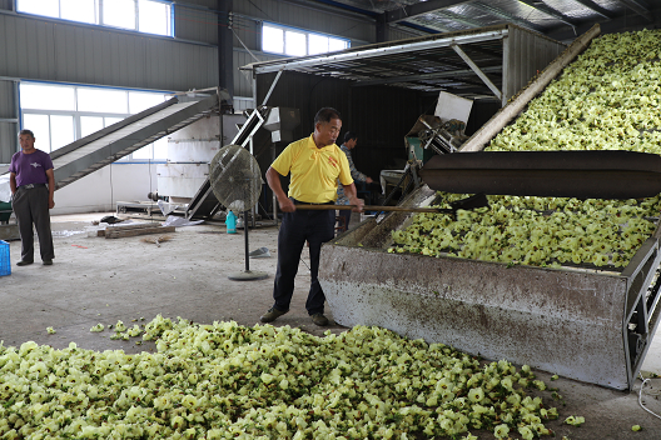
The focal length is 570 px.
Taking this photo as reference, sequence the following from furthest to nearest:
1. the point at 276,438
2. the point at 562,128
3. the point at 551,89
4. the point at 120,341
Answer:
the point at 551,89, the point at 562,128, the point at 120,341, the point at 276,438

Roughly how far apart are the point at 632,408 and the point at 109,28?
1451cm

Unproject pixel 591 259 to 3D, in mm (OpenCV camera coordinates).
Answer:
(1849, 279, 4020)

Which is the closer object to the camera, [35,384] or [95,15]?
[35,384]

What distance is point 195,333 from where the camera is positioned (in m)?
4.20

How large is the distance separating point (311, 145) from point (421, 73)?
9152 millimetres

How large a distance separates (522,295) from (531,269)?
172 millimetres

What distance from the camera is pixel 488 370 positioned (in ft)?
11.5

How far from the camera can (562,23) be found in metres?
19.1

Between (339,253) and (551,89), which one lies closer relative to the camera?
(339,253)

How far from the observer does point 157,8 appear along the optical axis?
15.2 meters

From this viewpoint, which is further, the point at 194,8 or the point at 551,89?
the point at 194,8

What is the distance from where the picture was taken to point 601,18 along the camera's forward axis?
1816 centimetres

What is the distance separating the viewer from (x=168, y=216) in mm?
12244

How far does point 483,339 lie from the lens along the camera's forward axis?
3.79 m

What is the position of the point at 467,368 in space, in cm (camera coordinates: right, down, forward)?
(86, 93, 360)

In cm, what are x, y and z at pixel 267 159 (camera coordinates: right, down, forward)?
(-133, -129, 1212)

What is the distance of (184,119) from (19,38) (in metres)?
4.66

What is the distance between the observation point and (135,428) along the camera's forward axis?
8.99 ft

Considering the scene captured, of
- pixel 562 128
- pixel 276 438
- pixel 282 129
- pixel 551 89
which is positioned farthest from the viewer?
pixel 282 129

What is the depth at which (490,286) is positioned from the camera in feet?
12.1

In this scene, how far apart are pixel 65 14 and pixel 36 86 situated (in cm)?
185

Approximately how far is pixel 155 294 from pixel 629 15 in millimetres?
17953
